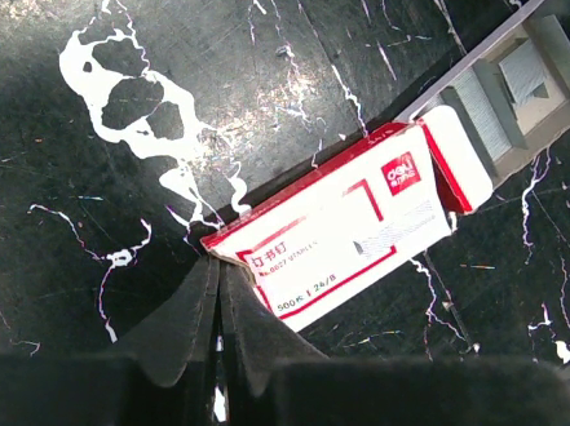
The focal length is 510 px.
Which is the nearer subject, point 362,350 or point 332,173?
point 332,173

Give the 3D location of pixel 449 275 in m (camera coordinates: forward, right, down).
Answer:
(0.183, 0.056, 0.022)

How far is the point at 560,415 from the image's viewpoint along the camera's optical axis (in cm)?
3.4

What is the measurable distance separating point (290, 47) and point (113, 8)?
4.8 centimetres

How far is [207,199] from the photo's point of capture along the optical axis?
143 mm

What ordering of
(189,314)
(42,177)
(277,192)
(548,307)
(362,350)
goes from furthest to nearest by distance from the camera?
(548,307) > (362,350) > (277,192) > (42,177) > (189,314)

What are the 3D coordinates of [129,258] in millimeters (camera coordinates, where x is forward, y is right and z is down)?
(140, -44, 13)

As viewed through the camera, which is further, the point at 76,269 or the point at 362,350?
the point at 362,350

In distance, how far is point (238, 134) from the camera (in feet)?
0.46

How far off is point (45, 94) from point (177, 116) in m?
0.03

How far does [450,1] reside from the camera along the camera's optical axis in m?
0.15

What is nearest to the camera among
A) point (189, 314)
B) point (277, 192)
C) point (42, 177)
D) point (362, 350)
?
point (189, 314)

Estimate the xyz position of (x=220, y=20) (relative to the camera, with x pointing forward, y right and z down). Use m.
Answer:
(0.130, -0.017, -0.050)

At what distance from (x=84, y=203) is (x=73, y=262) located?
0.057 ft

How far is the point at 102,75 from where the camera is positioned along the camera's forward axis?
12.4 cm

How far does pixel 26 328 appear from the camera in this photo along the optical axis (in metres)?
0.14

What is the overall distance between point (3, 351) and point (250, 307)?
3.22 inches

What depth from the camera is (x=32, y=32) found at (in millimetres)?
115

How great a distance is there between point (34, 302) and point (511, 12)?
165 mm

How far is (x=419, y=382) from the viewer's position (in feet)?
0.11

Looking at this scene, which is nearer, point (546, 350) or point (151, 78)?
point (151, 78)

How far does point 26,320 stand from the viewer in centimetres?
13.4

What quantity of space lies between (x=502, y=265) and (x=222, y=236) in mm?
108
